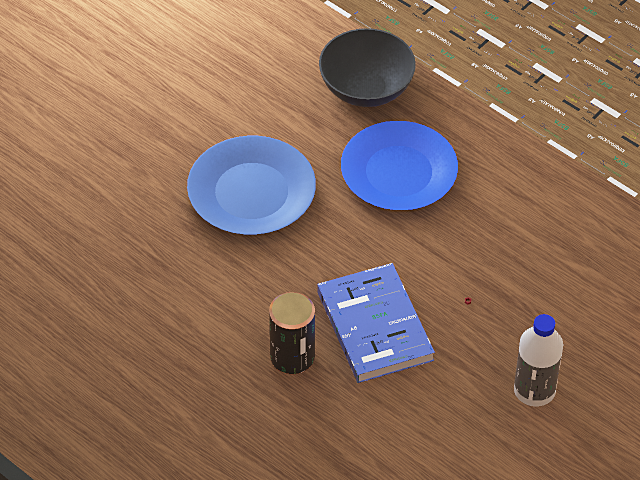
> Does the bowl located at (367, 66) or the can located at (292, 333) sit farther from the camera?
bowl
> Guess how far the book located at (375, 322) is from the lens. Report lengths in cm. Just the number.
316
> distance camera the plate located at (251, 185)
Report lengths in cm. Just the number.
335
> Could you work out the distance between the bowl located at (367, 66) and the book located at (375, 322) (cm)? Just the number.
53
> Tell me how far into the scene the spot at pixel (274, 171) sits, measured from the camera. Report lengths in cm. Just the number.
337
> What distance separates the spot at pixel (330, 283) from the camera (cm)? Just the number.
321
